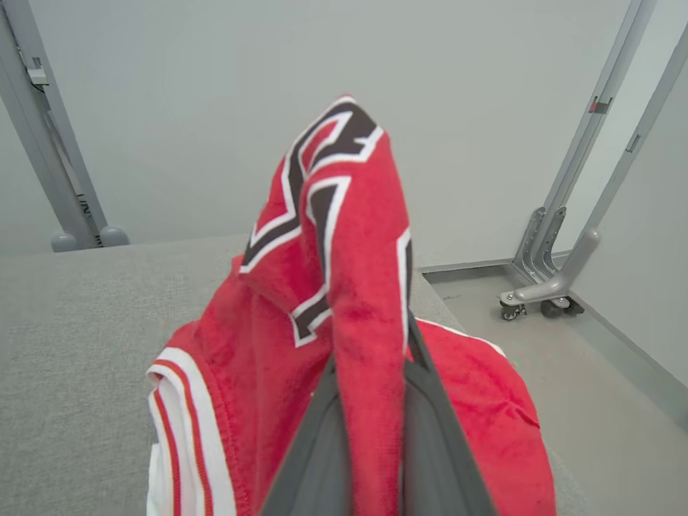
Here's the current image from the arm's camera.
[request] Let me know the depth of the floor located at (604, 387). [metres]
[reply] 0.744 metres.
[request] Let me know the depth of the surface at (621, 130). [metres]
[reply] 0.734 metres.
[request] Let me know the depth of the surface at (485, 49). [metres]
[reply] 0.580 metres.
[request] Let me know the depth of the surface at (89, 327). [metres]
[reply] 0.283 metres.
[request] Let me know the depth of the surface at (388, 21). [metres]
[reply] 0.521 metres.
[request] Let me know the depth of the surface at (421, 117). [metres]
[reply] 0.634 metres.
